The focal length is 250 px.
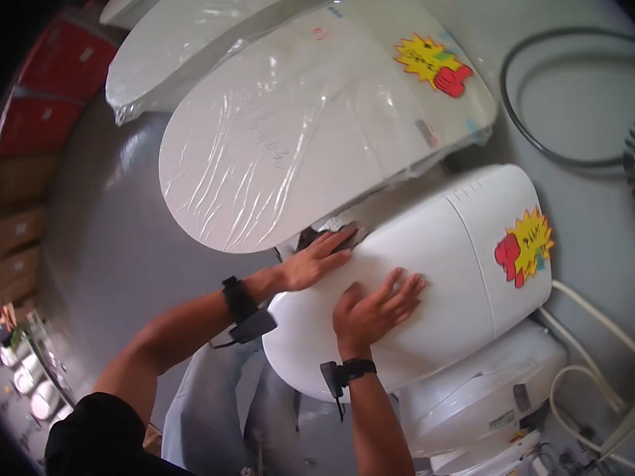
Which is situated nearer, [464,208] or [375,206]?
[464,208]

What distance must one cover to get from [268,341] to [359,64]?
590 mm

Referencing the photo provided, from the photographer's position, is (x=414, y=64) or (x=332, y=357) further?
(x=332, y=357)

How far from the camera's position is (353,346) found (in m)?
0.399

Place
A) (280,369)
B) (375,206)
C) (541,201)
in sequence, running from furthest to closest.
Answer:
1. (375,206)
2. (280,369)
3. (541,201)

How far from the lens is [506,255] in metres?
0.371

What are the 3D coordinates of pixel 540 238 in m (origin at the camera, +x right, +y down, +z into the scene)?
(0.462, -0.011, 0.351)

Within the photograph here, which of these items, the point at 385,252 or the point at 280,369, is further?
the point at 280,369

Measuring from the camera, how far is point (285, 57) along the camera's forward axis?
37.0 centimetres

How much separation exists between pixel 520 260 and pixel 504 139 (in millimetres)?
274

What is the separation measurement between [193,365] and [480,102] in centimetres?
87.0

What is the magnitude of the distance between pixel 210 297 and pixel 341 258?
20.7 cm

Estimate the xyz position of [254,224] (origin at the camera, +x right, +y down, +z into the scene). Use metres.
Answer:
(-0.119, -0.025, 0.447)

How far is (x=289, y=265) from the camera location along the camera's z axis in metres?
0.374

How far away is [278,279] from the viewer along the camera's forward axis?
365 millimetres

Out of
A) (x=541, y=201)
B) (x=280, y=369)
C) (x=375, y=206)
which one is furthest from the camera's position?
(x=375, y=206)

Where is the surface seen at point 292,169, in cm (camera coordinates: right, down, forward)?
(-4.6, -12.2, 42.3)

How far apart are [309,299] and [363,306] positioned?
116 mm

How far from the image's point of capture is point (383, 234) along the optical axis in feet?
1.392

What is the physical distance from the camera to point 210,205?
17.53 inches

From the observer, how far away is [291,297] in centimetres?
46.3

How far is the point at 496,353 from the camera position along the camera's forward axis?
1.670 ft

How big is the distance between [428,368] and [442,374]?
0.861ft
